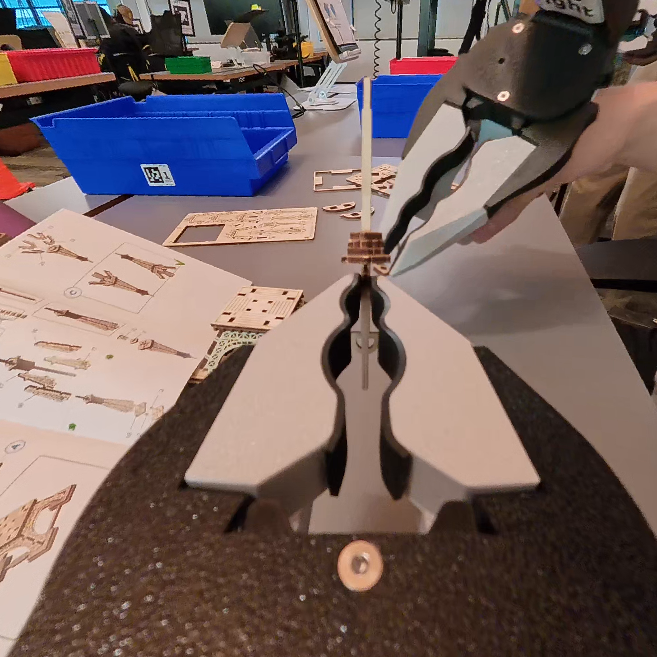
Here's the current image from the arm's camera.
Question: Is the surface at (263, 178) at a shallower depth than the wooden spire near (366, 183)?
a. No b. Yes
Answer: a

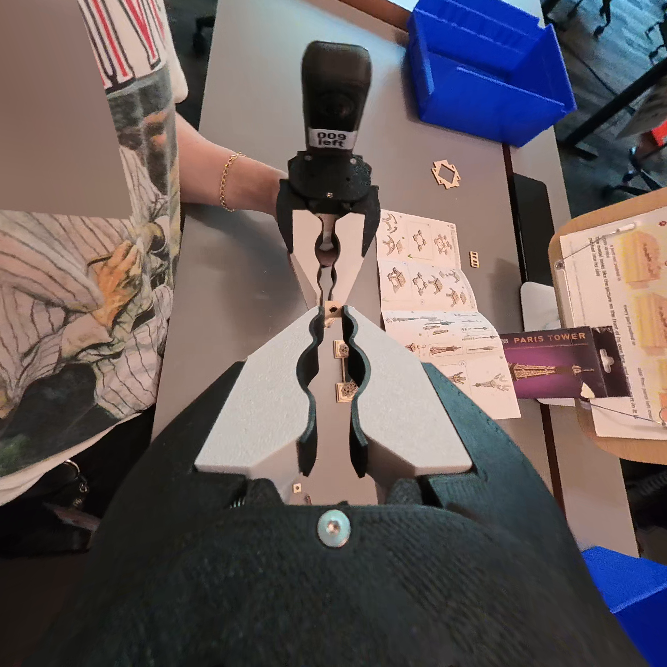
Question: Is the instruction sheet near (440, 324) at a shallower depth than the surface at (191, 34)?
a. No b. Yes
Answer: b

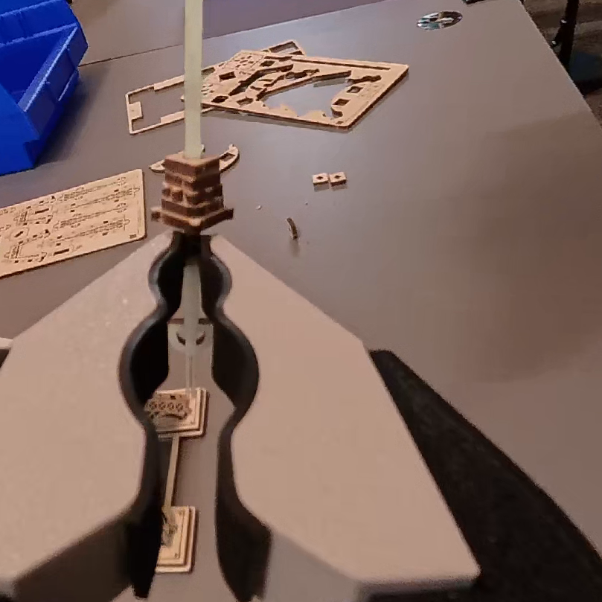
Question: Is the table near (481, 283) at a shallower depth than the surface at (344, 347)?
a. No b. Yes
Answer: a

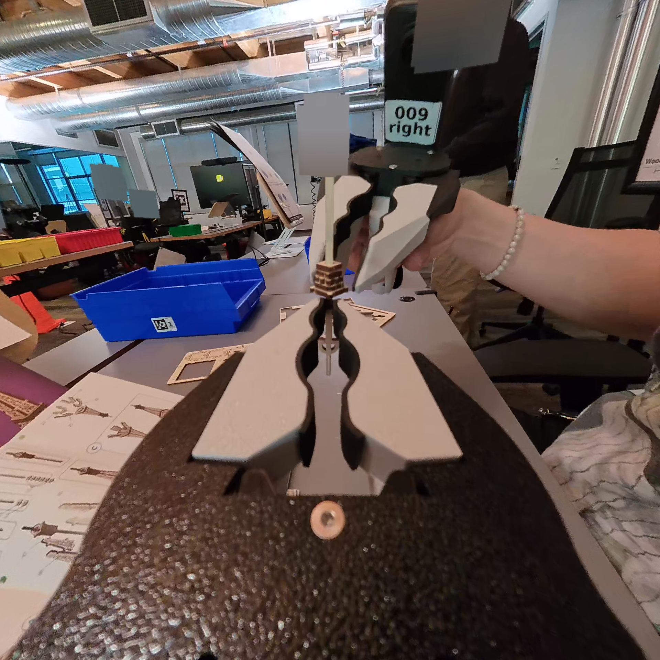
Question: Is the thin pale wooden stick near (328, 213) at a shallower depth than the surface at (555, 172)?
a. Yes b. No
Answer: a

